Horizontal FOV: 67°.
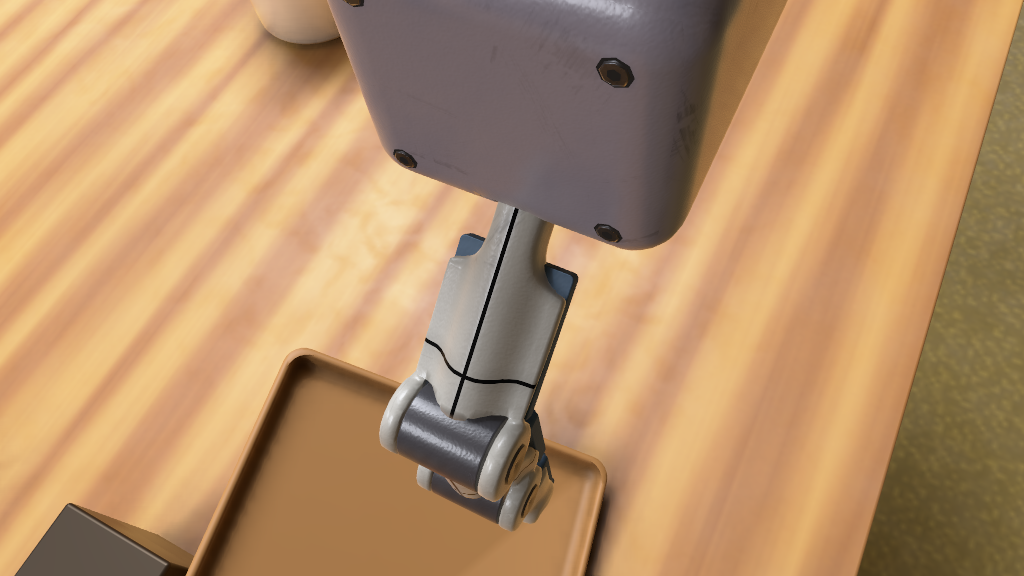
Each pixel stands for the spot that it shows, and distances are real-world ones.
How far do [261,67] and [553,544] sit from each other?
0.399 meters

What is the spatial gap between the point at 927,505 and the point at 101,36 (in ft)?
3.734

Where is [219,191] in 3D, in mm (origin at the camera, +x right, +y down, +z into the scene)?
(-195, -64, 513)

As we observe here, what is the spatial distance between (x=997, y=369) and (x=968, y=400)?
0.237ft

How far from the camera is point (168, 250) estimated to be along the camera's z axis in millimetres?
494

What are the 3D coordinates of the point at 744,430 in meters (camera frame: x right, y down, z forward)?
(0.123, 0.075, 0.406)

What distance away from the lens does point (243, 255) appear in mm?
487

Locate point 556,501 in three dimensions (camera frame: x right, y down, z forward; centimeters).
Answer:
(2.2, 10.7, 38.5)

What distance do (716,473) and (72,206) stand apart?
0.447m

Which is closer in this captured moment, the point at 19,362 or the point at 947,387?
the point at 19,362

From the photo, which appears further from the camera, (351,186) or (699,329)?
(351,186)

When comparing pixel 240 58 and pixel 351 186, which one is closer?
pixel 351 186

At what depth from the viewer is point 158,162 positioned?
0.529 metres

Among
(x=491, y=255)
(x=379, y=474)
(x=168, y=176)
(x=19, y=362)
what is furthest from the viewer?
(x=168, y=176)

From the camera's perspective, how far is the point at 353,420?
370mm

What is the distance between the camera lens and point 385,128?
114mm

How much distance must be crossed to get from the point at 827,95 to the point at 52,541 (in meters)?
0.500

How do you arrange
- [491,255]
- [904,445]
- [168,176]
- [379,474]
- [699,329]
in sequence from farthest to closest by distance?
[904,445] → [168,176] → [699,329] → [379,474] → [491,255]

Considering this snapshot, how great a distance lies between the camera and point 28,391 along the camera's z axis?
45.6 centimetres

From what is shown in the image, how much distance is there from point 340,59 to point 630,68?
51.9cm

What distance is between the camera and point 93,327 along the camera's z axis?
47.2cm

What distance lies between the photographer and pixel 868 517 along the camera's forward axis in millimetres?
380

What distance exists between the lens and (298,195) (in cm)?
50.5
